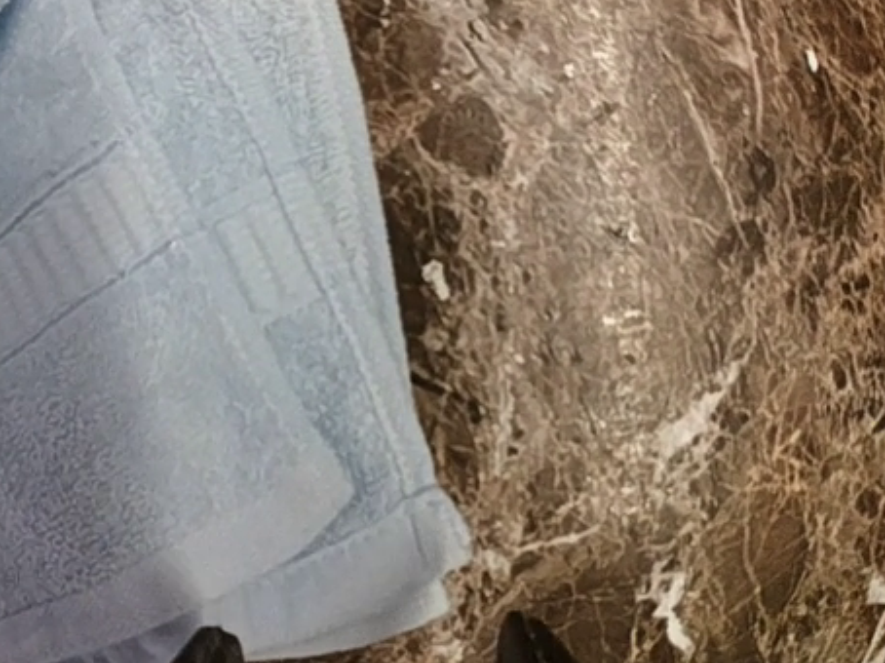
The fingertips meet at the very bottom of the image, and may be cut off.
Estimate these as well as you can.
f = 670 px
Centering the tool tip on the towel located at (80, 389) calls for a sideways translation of 51 millimetres left.
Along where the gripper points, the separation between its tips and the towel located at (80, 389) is 32 millimetres.
